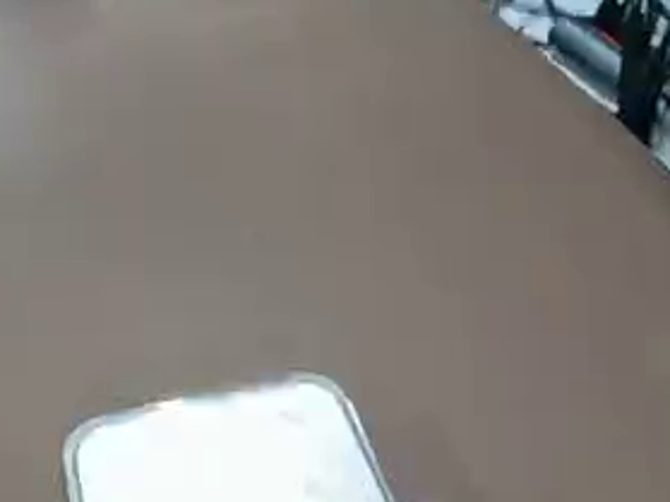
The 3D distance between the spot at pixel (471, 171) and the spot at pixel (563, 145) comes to 7.9 centimetres.
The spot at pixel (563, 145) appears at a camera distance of 72.1 centimetres.
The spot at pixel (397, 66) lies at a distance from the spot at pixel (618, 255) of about 27.2 centimetres.
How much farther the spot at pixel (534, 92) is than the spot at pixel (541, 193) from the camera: 10.5 centimetres.
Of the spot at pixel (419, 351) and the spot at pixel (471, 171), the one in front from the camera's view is the spot at pixel (419, 351).
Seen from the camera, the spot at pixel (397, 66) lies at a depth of 80.6 centimetres.
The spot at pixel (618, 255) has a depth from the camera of 62.6 centimetres.
